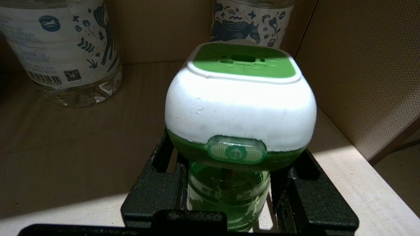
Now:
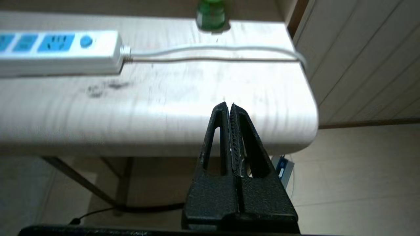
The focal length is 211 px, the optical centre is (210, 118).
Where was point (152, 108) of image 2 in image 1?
out of view
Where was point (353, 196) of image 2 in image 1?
out of view
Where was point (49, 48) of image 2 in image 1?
out of view
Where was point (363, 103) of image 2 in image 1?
hidden
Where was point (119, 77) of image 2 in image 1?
out of view
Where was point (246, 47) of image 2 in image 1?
out of view
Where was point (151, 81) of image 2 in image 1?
out of view
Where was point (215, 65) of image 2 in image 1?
out of view
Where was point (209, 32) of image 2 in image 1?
out of view
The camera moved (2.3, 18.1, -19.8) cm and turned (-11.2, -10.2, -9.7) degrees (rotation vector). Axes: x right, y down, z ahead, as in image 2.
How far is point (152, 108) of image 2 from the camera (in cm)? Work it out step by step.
Same point in image 1: out of view, so can't triangulate
Depth by eye: about 25.7 cm
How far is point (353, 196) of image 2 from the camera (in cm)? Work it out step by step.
Same point in image 1: out of view, so can't triangulate
Depth by eye: about 90.6 cm
